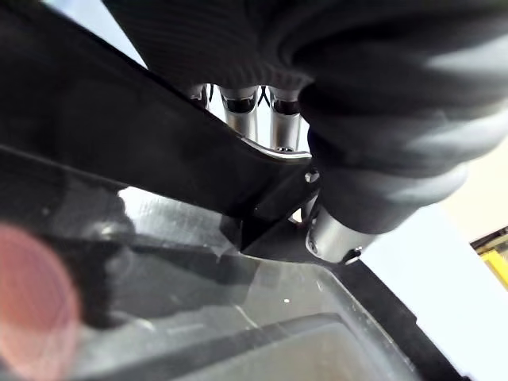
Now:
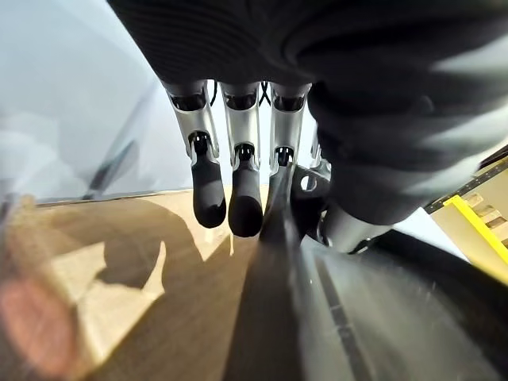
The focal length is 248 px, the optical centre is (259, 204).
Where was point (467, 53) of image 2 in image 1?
on the gripper
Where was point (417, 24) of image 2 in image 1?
on the gripper
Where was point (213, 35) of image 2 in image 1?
on the gripper
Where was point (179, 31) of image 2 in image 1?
on the gripper
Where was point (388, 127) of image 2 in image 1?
on the gripper
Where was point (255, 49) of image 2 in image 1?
on the gripper
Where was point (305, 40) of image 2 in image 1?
on the gripper
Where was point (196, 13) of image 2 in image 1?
on the gripper
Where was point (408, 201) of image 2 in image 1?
on the gripper
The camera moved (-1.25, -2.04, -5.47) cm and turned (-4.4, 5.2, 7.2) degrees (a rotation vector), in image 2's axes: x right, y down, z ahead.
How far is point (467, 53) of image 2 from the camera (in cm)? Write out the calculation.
Same point in image 1: it moves with the camera, so can't triangulate
Depth ≈ 4.1 cm
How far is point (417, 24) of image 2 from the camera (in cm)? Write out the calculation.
Same point in image 1: it moves with the camera, so can't triangulate
Depth ≈ 4.1 cm
